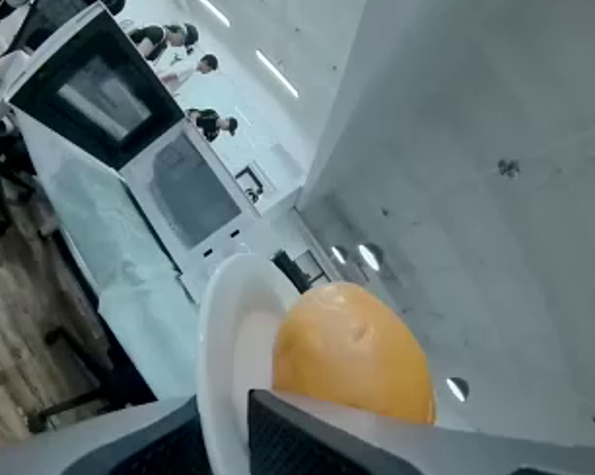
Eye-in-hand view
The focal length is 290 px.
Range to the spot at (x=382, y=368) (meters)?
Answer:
~0.123 meters
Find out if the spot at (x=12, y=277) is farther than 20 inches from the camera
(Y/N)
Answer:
Y
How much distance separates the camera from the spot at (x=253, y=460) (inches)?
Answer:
~3.7 inches
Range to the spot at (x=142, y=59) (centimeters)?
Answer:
~48.1 centimeters
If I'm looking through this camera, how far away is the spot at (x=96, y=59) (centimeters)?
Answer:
~42.0 centimeters
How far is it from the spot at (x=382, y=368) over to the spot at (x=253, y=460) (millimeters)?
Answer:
~65 millimeters
